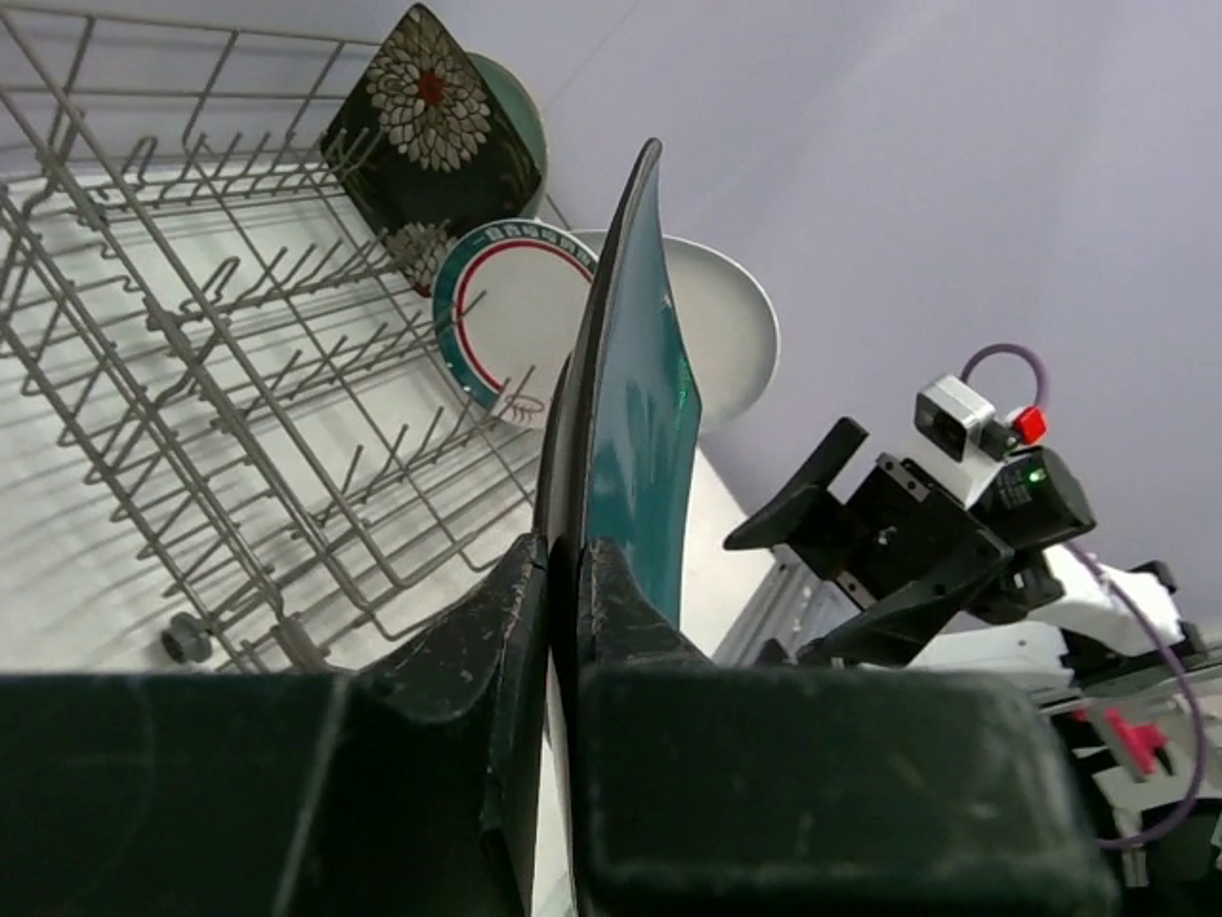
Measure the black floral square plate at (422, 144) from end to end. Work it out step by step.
Actual size ≈ 17.6 cm
Edge pixels: (366, 68), (479, 225)
Size in the image = √((479 - 366)² + (225 - 68)²) = 193 px
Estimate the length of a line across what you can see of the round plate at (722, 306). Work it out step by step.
Actual size ≈ 14.9 cm
Edge pixels: (712, 249), (746, 409)
Size in the image = √((746 - 712)² + (409 - 249)²) = 164 px
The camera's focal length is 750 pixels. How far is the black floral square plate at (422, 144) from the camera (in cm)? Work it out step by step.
Distance = focal length × actual size / size in the image = 750 × 17.6 / 193 = 68.4 cm
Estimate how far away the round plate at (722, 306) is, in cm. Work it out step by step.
Distance = focal length × actual size / size in the image = 750 × 14.9 / 164 = 68.1 cm
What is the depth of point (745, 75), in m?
0.91
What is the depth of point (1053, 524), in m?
0.47
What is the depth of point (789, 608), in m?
1.03
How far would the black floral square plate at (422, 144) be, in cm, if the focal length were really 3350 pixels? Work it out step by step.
Distance = focal length × actual size / size in the image = 3350 × 17.6 / 193 = 305.5 cm
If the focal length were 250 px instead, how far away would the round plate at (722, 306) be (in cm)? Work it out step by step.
Distance = focal length × actual size / size in the image = 250 × 14.9 / 164 = 22.7 cm
